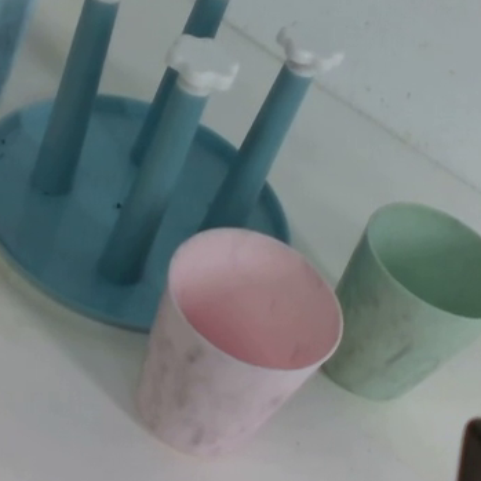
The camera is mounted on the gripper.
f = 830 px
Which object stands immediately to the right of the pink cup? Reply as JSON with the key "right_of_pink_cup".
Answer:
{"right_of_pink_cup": "green cup"}
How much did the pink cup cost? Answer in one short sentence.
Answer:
The photo doesn't show what the pink cup cost, so I can't tell.
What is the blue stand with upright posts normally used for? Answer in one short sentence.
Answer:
It is normally used for holding cups upside down so they can drain and dry.
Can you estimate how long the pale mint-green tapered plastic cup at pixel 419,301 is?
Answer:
It's 10.3 cm long.
